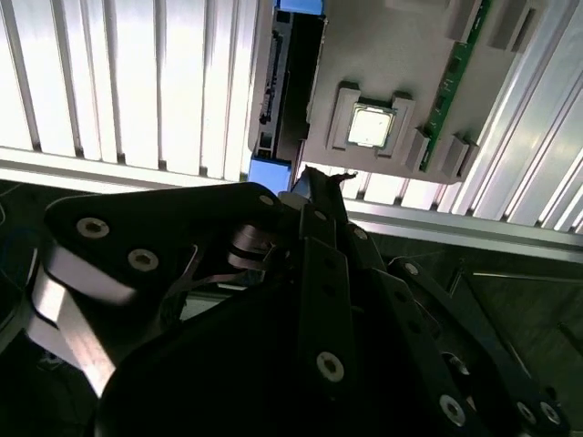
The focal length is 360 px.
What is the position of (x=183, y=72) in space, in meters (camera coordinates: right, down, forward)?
(-0.091, -0.123, 0.305)

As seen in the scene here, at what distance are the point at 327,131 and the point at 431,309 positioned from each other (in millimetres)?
238

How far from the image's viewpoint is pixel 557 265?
132.5cm

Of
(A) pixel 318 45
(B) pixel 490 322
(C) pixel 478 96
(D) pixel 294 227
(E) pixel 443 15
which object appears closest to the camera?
(D) pixel 294 227

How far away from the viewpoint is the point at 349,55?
291mm

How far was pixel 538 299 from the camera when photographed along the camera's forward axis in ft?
4.682

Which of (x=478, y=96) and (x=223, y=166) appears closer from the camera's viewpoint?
(x=478, y=96)

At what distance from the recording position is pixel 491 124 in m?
0.322

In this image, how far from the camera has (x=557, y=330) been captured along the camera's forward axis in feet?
5.009

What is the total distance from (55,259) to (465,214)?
15.14 inches

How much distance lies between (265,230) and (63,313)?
5.5 centimetres

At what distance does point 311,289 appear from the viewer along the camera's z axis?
0.266ft

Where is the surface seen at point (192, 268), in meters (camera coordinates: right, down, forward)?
(-0.026, 0.014, 0.096)

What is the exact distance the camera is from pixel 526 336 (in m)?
1.548

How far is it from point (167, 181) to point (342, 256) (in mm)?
299

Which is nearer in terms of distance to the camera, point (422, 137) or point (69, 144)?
point (422, 137)

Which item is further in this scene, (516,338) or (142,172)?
(516,338)

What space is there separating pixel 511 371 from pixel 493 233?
1.127 feet

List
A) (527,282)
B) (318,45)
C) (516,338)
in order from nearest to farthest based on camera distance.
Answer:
(318,45)
(527,282)
(516,338)

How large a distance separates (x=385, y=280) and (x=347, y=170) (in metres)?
0.264

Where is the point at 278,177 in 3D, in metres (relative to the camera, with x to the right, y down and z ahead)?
(-0.006, -0.020, 0.182)

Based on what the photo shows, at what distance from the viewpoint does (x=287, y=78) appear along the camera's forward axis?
161 mm

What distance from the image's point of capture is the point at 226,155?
34.6cm
